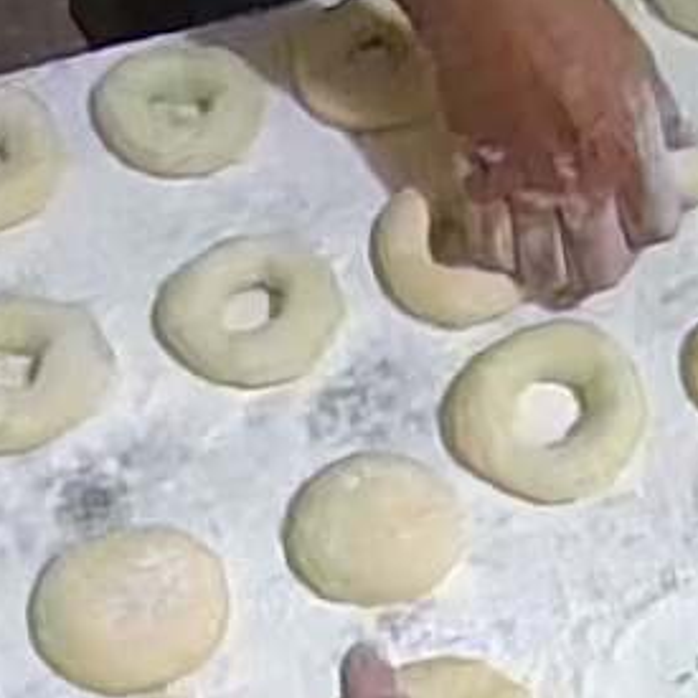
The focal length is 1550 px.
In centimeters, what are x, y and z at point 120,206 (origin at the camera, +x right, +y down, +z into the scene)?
(-10.0, -6.1, 70.1)

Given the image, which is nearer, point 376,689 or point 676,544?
point 376,689

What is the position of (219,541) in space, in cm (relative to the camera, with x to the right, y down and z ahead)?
(-5.1, 7.6, 60.8)

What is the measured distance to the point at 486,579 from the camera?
594 millimetres

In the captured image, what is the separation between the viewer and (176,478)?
2.048 feet

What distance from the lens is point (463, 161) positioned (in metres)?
0.632

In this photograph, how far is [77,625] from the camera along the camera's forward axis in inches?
22.52

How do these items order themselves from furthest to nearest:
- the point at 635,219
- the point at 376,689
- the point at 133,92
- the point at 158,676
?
the point at 133,92 → the point at 635,219 → the point at 158,676 → the point at 376,689

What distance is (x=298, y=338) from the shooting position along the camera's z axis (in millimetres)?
644

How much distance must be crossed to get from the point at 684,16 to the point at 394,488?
30.7 cm

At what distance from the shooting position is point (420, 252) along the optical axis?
0.670 metres

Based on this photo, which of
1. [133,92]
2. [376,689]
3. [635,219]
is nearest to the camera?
[376,689]

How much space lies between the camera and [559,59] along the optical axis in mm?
601

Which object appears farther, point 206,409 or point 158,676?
point 206,409

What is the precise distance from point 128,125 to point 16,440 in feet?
0.536

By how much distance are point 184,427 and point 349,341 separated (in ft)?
0.254

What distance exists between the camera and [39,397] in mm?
638

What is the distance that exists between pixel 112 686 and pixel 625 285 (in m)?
0.280

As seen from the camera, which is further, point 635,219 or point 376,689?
point 635,219

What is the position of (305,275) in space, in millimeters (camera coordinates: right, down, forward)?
(-18, -30, 659)

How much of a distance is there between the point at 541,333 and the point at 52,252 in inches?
8.41

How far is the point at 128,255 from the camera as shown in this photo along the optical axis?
68.3cm

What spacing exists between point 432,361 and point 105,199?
167 millimetres
